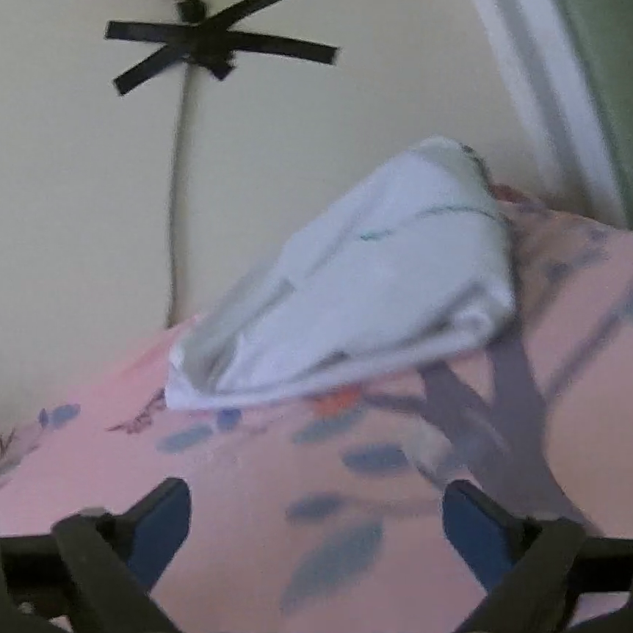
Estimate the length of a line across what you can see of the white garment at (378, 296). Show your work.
Actual size ≈ 19.2 cm
Endpoints: (238, 407), (496, 205)
Apparent size = √((496 - 238)² + (407 - 205)²) = 328 px
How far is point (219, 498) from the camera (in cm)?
25.3
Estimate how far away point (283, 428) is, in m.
0.284
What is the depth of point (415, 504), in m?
0.191
